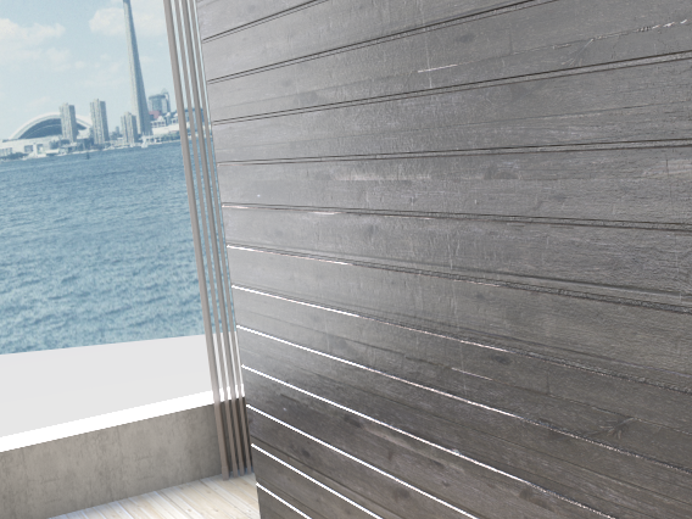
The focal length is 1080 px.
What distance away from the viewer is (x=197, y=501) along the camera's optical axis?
12.1 ft

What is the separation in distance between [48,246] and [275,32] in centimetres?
3169

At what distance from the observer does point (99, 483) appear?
12.3 ft

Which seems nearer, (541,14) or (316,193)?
(541,14)

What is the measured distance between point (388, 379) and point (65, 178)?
31632 mm

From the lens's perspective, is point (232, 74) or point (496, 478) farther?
point (232, 74)

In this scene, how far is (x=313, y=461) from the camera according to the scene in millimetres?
3010

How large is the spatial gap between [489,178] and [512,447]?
52 centimetres

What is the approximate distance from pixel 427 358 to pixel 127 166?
31.2m

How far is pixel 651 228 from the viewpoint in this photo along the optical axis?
171 cm

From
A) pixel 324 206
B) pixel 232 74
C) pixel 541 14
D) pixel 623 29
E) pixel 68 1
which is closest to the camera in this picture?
pixel 623 29

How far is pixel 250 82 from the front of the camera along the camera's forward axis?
2.97 meters

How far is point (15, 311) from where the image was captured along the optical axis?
33.4 metres

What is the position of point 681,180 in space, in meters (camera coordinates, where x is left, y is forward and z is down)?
(-0.49, 1.63, -0.12)

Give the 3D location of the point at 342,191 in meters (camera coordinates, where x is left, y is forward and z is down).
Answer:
(0.01, 2.59, -0.16)

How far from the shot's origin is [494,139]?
202cm

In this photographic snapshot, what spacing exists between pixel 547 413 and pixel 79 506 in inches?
86.9

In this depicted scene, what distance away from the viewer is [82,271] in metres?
33.2

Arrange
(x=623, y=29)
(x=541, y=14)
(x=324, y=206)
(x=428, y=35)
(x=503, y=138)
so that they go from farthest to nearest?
(x=324, y=206) > (x=428, y=35) > (x=503, y=138) > (x=541, y=14) > (x=623, y=29)

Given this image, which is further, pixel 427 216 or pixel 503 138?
pixel 427 216

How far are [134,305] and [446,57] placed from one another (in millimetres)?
31933

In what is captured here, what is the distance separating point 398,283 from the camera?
2427 millimetres

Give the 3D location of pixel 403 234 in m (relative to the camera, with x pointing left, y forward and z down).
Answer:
(-0.12, 2.37, -0.06)
